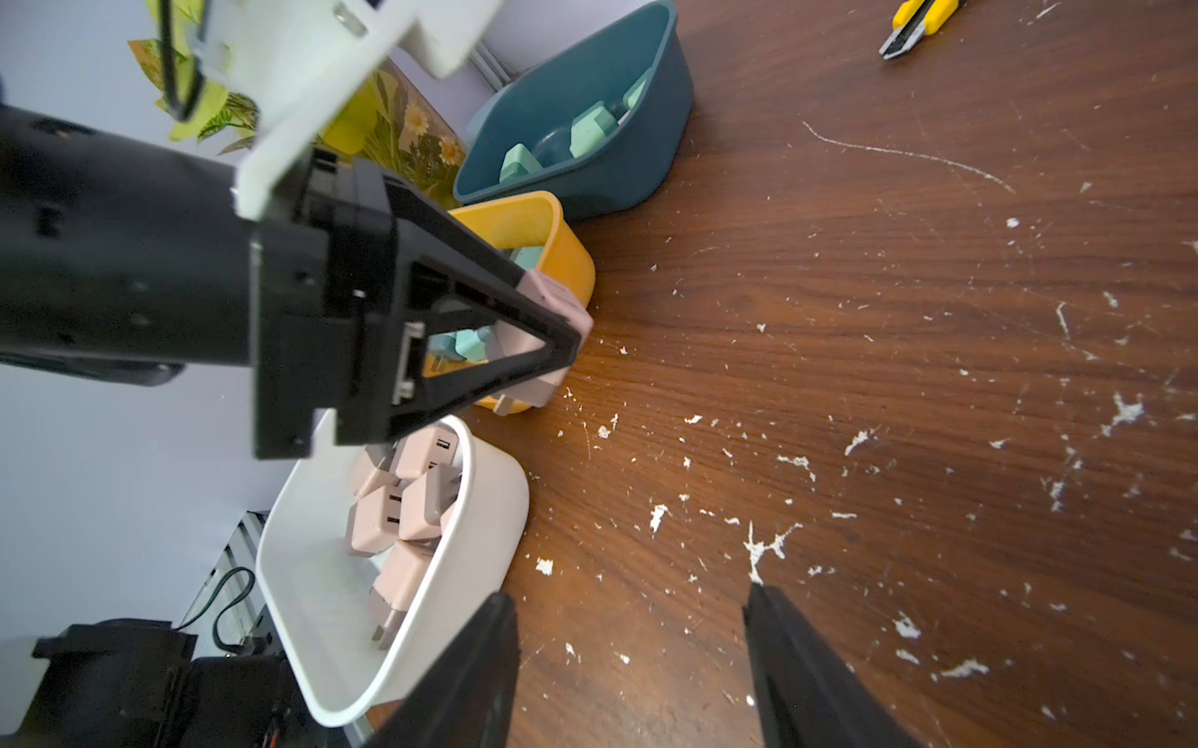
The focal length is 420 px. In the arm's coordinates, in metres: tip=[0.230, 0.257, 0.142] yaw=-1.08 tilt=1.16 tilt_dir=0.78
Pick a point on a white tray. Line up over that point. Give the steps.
White tray: at (314, 580)
Spot straight below the gripper: (781, 653)
Offset right in the image ≈ -0.354 m
Offset up in the image ≈ 0.055 m
Image right, in the arm's axes = (cos(yaw), sin(yaw)) = (cos(-1.08), sin(-1.08)) = (0.471, -0.882)
Image up, in the arm's axes = (-sin(yaw), cos(yaw)) = (0.882, 0.471)
Move = offset right × image right + offset up × image up = -0.354 × (0.471, -0.882) + 0.055 × (0.882, 0.471) = (-0.118, 0.338) m
Goal = tip + move = (0.230, 0.257) + (-0.118, 0.338) = (0.112, 0.595) m
Distance to move = √((-0.118)² + 0.338²) = 0.358 m
Already lined up (within 0.02 m)? 0.358 ≥ 0.02, so no
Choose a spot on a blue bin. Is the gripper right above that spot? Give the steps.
Blue bin: at (601, 182)
Spot straight below the gripper: (781, 653)
Offset right in the image ≈ -0.059 m
Offset up in the image ≈ 0.298 m
Image right, in the arm's axes = (cos(yaw), sin(yaw)) = (cos(-1.08), sin(-1.08)) = (0.471, -0.882)
Image up, in the arm's axes = (-sin(yaw), cos(yaw)) = (0.882, 0.471)
Move = offset right × image right + offset up × image up = -0.059 × (0.471, -0.882) + 0.298 × (0.882, 0.471) = (0.235, 0.192) m
Goal = tip + move = (0.230, 0.257) + (0.235, 0.192) = (0.465, 0.449) m
Distance to move = √(0.235² + 0.192²) = 0.303 m
Lined up (within 0.02 m)? 0.303 ≥ 0.02, so no
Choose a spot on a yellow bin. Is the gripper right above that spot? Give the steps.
Yellow bin: at (513, 222)
Spot straight below the gripper: (781, 653)
Offset right in the image ≈ -0.145 m
Offset up in the image ≈ 0.303 m
Image right, in the arm's axes = (cos(yaw), sin(yaw)) = (cos(-1.08), sin(-1.08)) = (0.471, -0.882)
Image up, in the arm's axes = (-sin(yaw), cos(yaw)) = (0.882, 0.471)
Move = offset right × image right + offset up × image up = -0.145 × (0.471, -0.882) + 0.303 × (0.882, 0.471) = (0.199, 0.271) m
Goal = tip + move = (0.230, 0.257) + (0.199, 0.271) = (0.429, 0.528) m
Distance to move = √(0.199² + 0.271²) = 0.336 m
Lined up (within 0.02 m)? 0.336 ≥ 0.02, so no
